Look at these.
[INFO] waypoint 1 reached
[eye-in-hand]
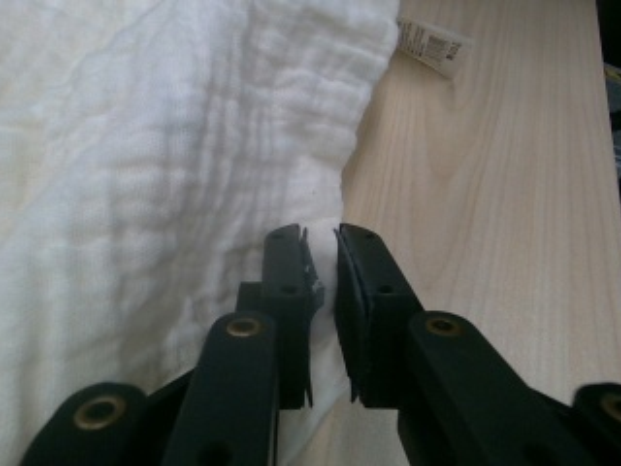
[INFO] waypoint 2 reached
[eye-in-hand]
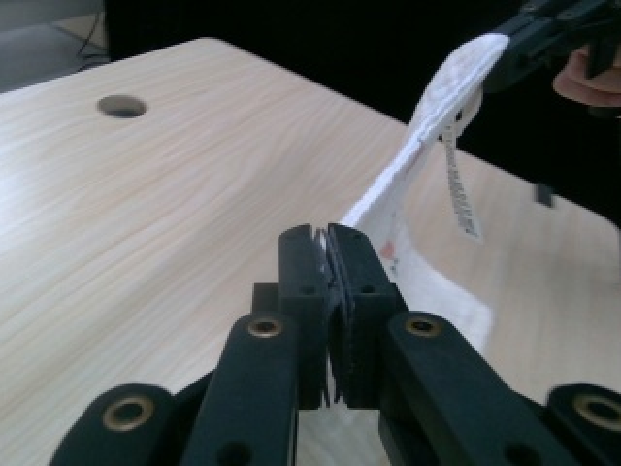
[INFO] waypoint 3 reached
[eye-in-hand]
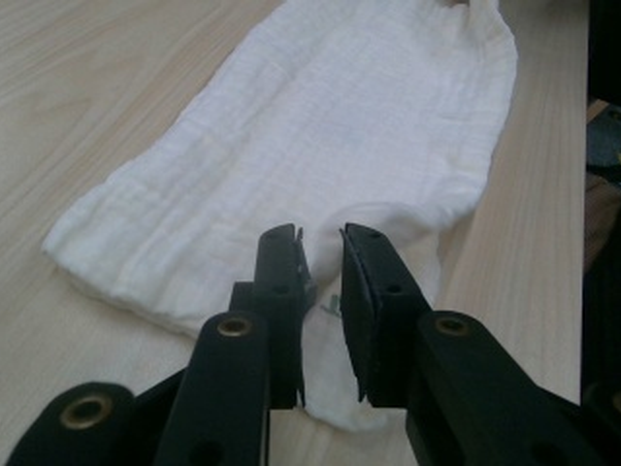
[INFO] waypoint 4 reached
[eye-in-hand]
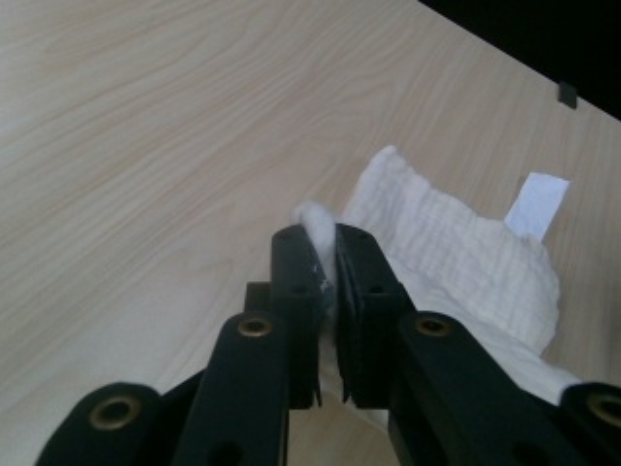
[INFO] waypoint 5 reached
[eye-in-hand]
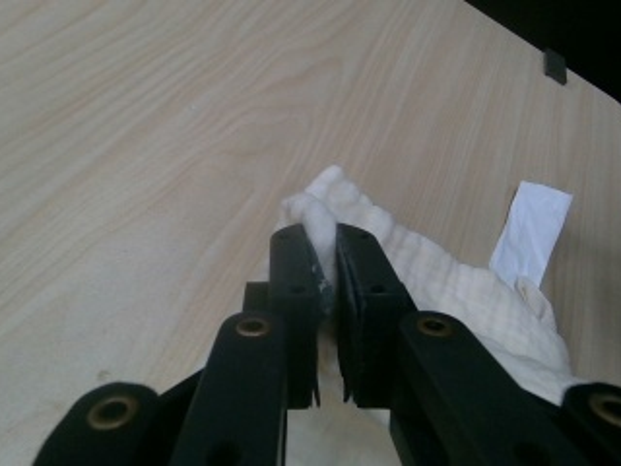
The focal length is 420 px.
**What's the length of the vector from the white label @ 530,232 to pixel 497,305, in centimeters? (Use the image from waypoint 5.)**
7.9

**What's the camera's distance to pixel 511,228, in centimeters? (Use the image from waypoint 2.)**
44.3

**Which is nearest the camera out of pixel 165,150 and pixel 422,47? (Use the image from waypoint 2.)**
pixel 165,150

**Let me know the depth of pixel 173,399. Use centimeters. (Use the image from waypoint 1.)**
6.2

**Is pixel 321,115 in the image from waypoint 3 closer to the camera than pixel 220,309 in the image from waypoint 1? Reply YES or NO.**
NO

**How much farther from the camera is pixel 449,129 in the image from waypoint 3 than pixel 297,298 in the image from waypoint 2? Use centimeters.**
14.0

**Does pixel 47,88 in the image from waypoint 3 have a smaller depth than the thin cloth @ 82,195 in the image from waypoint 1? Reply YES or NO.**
NO

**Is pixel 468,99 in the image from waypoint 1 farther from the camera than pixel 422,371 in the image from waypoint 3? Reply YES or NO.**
YES

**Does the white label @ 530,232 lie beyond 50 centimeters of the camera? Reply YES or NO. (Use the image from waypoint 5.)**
NO

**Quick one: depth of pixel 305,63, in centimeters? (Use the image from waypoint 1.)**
14.6

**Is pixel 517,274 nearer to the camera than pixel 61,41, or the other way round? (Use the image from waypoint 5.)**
pixel 61,41

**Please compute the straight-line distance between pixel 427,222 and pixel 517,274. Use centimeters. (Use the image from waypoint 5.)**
5.5

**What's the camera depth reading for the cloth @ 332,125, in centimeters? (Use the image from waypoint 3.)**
20.6

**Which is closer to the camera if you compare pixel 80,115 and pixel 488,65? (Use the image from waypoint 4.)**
pixel 80,115

